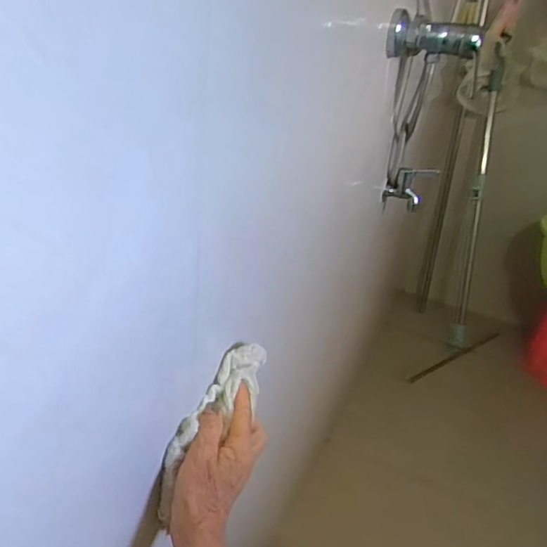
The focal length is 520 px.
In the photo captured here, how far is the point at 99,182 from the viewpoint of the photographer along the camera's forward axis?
104.0cm

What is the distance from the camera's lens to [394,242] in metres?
1.879

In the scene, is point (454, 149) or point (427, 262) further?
point (427, 262)

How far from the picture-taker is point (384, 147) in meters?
0.985

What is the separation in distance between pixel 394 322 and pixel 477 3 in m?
1.042

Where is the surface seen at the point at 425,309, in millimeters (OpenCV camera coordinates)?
(513, 120, 1748)

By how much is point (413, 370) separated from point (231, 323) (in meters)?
0.541

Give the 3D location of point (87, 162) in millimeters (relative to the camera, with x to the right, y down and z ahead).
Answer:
(-362, -217, 1009)

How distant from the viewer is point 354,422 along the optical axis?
1573mm

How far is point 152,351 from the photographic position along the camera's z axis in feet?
3.566

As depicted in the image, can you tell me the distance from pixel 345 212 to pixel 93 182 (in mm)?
506

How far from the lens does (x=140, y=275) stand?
1.079 meters

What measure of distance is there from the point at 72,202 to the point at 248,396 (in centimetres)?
66.0

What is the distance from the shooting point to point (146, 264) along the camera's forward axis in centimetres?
109.3

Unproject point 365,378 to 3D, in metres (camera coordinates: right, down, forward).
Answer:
(0.273, 0.312, 1.541)

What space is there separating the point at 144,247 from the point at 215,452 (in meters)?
0.723

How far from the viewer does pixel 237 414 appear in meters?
0.465

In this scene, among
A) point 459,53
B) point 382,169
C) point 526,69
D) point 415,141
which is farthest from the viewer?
point 415,141

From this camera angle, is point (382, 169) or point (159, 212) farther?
point (159, 212)

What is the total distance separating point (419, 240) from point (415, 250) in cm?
4.2

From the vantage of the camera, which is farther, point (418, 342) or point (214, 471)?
point (418, 342)

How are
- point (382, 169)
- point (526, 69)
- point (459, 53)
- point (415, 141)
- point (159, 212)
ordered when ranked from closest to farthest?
1. point (459, 53)
2. point (382, 169)
3. point (159, 212)
4. point (526, 69)
5. point (415, 141)

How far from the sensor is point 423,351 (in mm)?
1385
